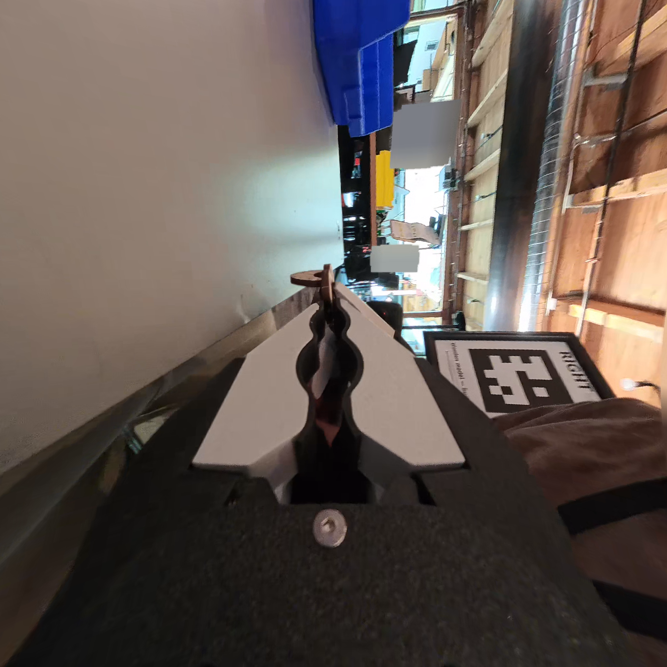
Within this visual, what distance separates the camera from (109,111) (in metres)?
0.061

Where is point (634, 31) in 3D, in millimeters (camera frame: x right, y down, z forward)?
(2687, -2697, 2498)

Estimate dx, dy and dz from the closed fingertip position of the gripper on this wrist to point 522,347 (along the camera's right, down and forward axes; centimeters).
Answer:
(39.6, 4.3, 43.5)

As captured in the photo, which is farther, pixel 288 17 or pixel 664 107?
pixel 664 107

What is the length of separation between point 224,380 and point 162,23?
10.2 centimetres

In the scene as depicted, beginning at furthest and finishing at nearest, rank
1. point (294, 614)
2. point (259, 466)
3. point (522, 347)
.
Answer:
1. point (522, 347)
2. point (259, 466)
3. point (294, 614)

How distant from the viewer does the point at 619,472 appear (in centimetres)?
23.6

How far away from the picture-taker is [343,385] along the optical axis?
205mm

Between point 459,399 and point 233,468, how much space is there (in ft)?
0.205

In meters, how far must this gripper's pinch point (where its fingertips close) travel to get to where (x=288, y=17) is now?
0.226

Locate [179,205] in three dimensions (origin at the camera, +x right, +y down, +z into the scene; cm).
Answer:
(-4.5, -3.8, 8.2)

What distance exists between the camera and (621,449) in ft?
0.824

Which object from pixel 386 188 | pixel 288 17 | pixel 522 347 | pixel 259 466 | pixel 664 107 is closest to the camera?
pixel 259 466

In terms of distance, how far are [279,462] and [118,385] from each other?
0.040 metres

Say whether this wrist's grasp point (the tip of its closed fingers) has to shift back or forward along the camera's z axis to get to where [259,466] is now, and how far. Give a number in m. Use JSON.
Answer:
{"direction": "back", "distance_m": 0.089}

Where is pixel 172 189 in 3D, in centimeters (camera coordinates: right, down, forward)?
(-4.6, -4.1, 8.0)

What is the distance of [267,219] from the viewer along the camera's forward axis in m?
0.154

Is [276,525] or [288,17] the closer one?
[276,525]

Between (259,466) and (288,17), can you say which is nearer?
(259,466)

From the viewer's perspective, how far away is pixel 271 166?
16.4 cm

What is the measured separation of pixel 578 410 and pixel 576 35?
4396mm

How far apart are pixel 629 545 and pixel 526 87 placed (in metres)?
4.796

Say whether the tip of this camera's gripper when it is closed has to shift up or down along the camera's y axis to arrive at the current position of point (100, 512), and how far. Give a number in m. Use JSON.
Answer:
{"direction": "down", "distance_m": 0.050}

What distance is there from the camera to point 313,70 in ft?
1.006

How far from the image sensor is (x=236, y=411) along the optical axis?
77 mm

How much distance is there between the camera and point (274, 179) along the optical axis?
0.168 m

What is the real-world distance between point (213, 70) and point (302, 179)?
0.462ft
